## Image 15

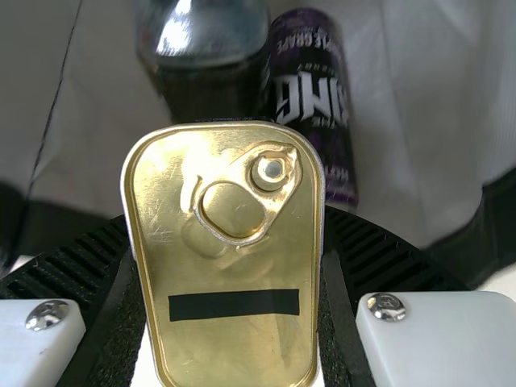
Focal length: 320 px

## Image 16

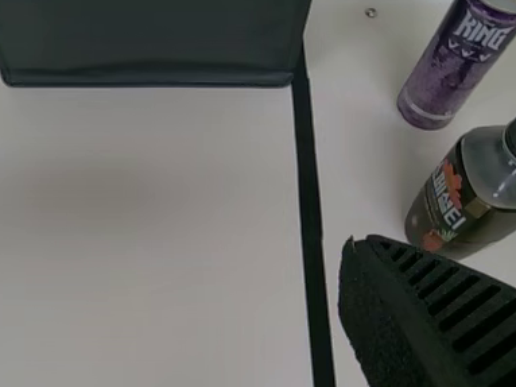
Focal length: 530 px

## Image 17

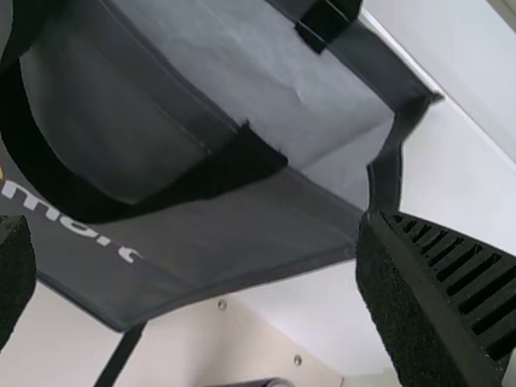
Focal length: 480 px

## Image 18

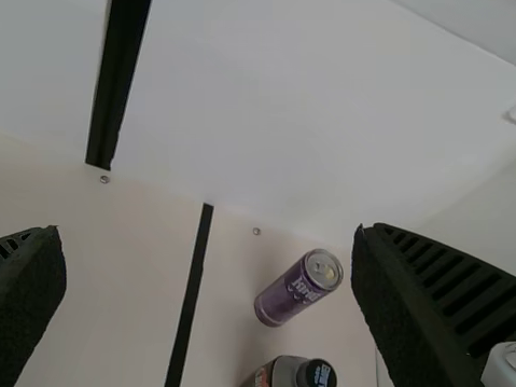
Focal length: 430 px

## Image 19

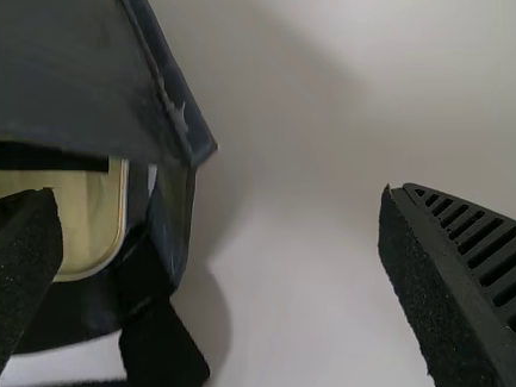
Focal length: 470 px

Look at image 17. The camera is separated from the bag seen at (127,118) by 23.2 centimetres.
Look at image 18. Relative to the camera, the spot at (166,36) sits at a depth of 46.6 centimetres.
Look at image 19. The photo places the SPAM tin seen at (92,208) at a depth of 16.6 centimetres.
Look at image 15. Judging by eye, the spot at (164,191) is 8.4 centimetres from the camera.
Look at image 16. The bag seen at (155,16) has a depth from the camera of 44.7 centimetres.
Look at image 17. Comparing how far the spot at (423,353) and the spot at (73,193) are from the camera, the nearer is the spot at (423,353).
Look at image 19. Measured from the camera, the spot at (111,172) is 16.8 centimetres away.
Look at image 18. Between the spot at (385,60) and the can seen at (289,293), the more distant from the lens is the can seen at (289,293).
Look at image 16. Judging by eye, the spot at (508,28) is 42.6 centimetres from the camera.
